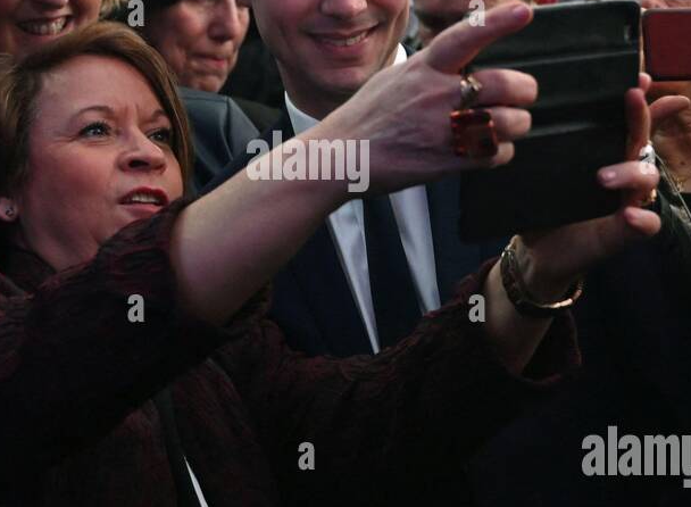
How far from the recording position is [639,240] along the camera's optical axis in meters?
1.68

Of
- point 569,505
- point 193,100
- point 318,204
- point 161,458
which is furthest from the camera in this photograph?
point 193,100

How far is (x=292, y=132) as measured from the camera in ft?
7.80

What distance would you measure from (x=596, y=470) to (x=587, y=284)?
0.83 ft

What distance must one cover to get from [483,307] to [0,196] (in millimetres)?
642

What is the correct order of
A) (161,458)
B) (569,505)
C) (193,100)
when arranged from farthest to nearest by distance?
1. (193,100)
2. (569,505)
3. (161,458)

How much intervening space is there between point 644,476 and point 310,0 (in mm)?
837

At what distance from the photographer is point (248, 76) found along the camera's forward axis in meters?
3.48

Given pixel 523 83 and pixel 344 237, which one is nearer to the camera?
pixel 523 83

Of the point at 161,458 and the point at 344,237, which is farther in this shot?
the point at 344,237

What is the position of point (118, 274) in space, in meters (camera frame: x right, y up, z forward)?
(-0.21, -0.02, 1.43)

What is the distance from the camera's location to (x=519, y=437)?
6.65ft

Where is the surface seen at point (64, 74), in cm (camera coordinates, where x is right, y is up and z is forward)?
(-38, 24, 203)

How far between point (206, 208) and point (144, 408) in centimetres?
38

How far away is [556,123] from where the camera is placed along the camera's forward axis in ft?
5.25

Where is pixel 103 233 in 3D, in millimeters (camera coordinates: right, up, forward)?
(-308, 25, 1925)

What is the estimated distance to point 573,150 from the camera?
1.62 m

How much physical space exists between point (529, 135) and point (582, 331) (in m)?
0.57

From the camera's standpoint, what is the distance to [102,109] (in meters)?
2.00

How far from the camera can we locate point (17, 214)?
6.38 ft

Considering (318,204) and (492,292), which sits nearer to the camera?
(318,204)

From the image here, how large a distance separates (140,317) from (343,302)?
67 centimetres

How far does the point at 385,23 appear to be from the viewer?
2281 mm
